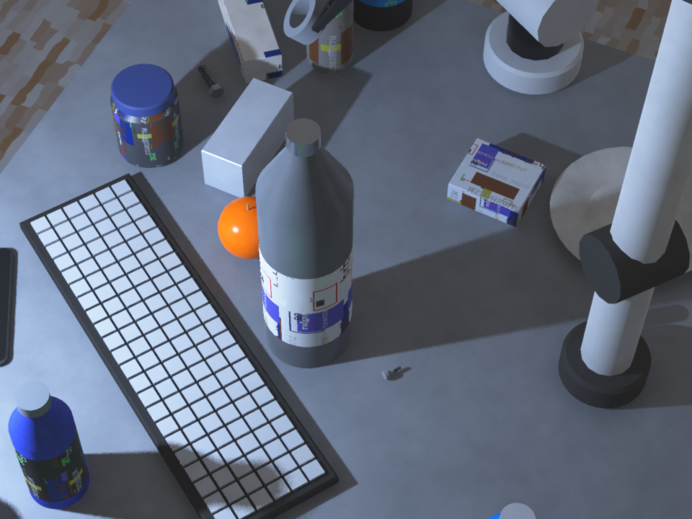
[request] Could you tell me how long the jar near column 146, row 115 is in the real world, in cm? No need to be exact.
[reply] 11 cm
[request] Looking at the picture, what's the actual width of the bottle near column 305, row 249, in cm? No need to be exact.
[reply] 9 cm
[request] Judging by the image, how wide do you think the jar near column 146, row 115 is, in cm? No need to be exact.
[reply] 7 cm
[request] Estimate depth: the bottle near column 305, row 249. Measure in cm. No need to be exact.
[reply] 135 cm
